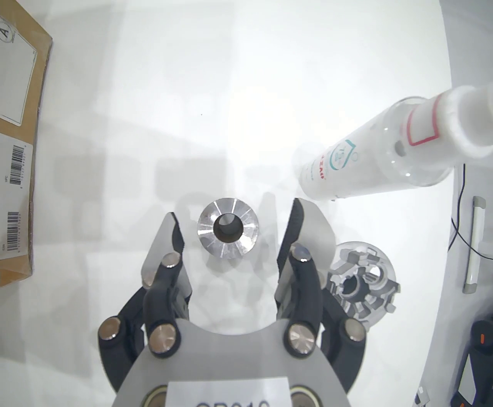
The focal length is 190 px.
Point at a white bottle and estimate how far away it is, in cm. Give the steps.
Location: (369, 157)
Opposite edges: (390, 106), (407, 189)
Size in the image = √((407 − 390)² + (189 − 106)²) = 85 px
Actual size ≈ 3.7 cm
Depth = focal length × actual size ÷ size in the image = 190 × 3.7 ÷ 85 = 8.3 cm
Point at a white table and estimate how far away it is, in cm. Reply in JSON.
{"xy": [192, 96], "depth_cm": 16.3}
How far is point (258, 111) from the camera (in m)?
0.165
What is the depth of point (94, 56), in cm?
15.9
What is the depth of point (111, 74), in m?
0.160
